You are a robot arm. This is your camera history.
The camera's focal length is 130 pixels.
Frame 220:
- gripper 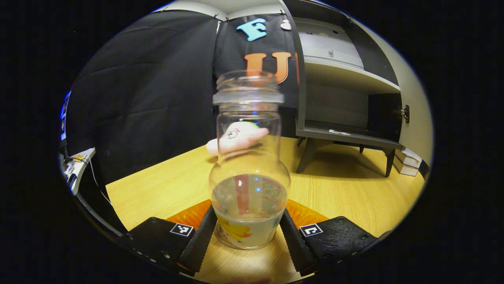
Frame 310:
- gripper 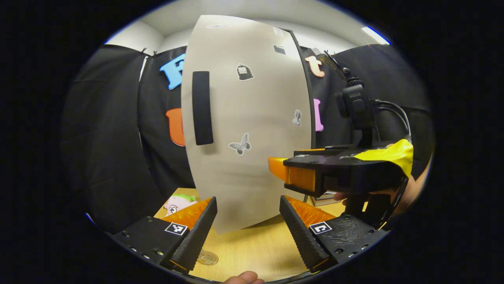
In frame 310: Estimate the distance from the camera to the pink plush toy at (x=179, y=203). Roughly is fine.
Approximately 48 cm.
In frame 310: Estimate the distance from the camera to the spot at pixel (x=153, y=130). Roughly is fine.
Approximately 69 cm.
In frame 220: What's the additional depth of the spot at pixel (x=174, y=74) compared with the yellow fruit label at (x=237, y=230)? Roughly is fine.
Approximately 44 cm.
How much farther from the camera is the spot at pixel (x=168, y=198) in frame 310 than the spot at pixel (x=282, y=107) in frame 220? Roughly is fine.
15 cm.
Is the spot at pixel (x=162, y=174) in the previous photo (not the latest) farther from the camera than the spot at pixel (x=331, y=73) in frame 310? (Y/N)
N.
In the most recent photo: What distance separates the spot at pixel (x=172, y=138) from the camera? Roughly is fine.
Approximately 72 cm.
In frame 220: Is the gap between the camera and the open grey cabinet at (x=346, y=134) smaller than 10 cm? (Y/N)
N.
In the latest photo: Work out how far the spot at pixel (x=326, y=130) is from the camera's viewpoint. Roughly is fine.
Approximately 88 cm.
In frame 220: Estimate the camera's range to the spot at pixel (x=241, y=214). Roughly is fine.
Approximately 8 cm.
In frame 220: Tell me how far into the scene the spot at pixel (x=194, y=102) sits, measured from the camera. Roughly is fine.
Approximately 68 cm.
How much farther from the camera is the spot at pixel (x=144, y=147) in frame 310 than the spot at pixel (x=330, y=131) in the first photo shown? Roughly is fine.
39 cm.
